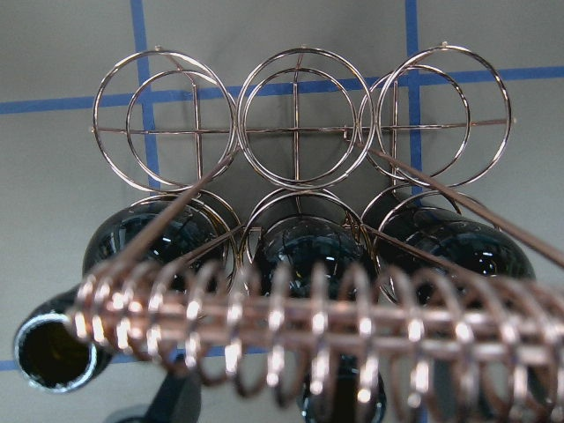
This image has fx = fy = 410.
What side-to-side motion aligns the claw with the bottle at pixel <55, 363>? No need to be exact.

80 millimetres left or so.

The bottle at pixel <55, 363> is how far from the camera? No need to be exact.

About 121 millimetres from the camera.

